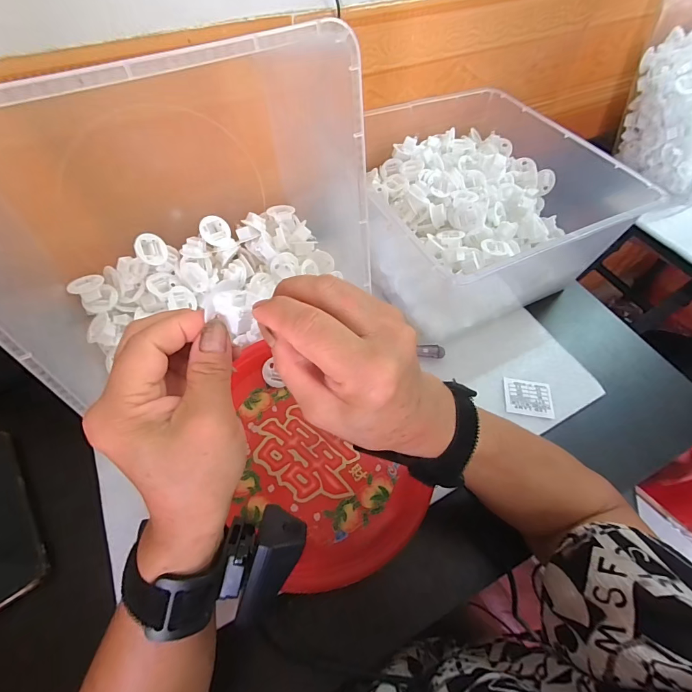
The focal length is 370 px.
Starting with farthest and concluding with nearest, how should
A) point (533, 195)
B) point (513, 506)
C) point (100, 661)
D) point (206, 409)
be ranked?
point (533, 195) > point (513, 506) > point (100, 661) > point (206, 409)

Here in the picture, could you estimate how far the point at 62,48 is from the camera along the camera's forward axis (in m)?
0.326

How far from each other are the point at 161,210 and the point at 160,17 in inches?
6.64

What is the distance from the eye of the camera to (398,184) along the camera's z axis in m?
0.490

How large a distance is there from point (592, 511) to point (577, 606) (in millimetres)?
64

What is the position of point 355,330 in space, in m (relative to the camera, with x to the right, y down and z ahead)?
(0.004, -0.008, 0.177)

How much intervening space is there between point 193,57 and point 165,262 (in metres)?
0.232

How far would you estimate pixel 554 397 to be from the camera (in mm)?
419

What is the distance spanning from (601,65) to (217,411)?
0.818 metres

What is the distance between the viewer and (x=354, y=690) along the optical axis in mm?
337

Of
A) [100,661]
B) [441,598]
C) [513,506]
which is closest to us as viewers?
[100,661]

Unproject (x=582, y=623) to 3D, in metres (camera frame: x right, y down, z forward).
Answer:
(0.153, 0.179, 0.242)

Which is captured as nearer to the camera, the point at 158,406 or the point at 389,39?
the point at 158,406

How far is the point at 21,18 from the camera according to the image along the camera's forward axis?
0.309 m

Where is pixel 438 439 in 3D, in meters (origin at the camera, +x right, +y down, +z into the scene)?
(0.055, 0.055, 0.221)

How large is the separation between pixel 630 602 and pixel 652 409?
0.289 meters

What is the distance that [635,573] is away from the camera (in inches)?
9.08

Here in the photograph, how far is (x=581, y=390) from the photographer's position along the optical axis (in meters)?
0.427

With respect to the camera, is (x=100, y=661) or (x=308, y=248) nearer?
(x=100, y=661)

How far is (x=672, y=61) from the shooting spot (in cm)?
55.3

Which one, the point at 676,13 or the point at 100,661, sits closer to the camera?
the point at 100,661

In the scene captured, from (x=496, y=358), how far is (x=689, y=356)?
1.690 ft

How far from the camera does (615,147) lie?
2.130 ft
